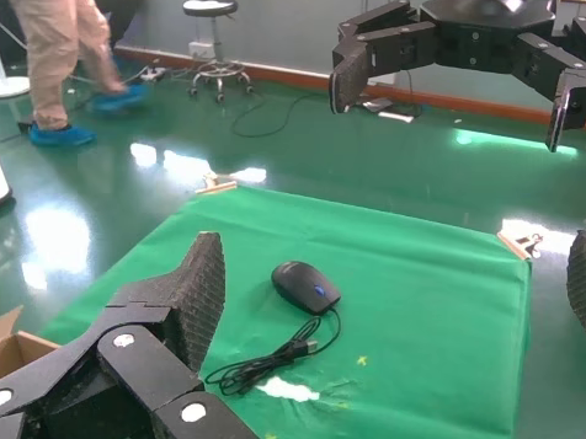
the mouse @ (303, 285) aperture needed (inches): 2.2
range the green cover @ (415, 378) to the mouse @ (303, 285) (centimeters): 19.1
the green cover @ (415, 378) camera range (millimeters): 626
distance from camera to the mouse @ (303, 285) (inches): 28.0
